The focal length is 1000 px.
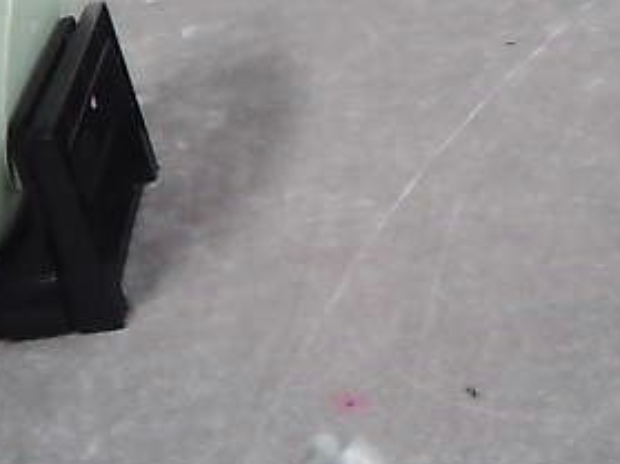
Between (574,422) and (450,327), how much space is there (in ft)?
0.190

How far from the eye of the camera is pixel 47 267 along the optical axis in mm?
351

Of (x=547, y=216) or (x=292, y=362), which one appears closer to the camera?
(x=292, y=362)

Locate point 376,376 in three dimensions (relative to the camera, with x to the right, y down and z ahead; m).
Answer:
(0.021, 0.045, 0.308)

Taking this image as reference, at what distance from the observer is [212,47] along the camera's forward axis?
1.821 ft

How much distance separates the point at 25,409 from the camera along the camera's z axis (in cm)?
32.6

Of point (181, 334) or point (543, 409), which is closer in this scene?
point (543, 409)

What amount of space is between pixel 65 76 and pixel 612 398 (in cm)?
20.6

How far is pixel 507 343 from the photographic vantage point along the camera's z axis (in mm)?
310

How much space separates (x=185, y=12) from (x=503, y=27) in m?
0.201

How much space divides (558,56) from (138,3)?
283 millimetres

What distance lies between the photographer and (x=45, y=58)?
0.345 metres

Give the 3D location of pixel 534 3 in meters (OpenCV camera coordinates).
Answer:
(0.117, -0.119, 0.526)

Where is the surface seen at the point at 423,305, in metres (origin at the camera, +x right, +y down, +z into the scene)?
(0.038, 0.025, 0.333)

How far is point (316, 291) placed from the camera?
13.79 inches

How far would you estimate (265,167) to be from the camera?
433mm

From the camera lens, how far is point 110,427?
1.021 feet

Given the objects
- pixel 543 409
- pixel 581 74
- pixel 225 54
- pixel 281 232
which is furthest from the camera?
pixel 225 54

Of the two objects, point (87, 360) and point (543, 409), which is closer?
point (543, 409)

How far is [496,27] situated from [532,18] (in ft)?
0.061

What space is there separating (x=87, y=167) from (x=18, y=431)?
3.68 inches

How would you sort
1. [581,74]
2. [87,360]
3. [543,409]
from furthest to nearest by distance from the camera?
[581,74], [87,360], [543,409]

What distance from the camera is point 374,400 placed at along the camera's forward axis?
0.981ft
